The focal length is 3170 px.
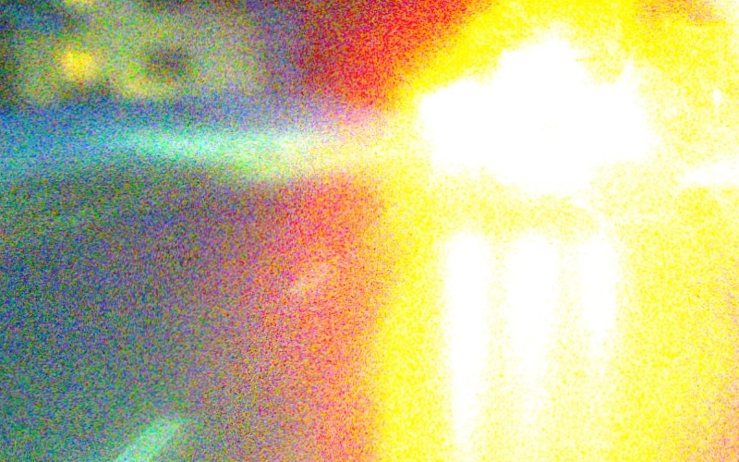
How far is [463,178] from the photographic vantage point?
32539 mm

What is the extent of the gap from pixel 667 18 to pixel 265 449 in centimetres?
1825

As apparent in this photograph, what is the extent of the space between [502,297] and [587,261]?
97 centimetres

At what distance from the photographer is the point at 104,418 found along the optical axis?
46.8 feet

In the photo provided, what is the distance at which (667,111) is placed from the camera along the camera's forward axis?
31.1 meters

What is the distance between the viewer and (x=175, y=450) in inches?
510

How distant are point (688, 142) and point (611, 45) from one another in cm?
121

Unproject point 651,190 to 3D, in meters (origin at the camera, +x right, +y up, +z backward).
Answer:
(2.88, 0.41, -32.28)

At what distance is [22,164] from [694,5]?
6.77 meters

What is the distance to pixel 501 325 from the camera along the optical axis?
3225 centimetres

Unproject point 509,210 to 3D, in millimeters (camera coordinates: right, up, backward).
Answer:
(1432, 207, -32455)

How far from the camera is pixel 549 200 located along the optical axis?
1274 inches

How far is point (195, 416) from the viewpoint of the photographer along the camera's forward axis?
14.0m

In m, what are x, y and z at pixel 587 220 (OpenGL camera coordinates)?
(2.23, 0.10, -32.35)

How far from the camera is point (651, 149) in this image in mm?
32395

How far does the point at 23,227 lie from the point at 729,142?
695cm

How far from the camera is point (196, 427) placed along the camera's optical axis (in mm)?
13845

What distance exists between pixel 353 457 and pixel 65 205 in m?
20.1
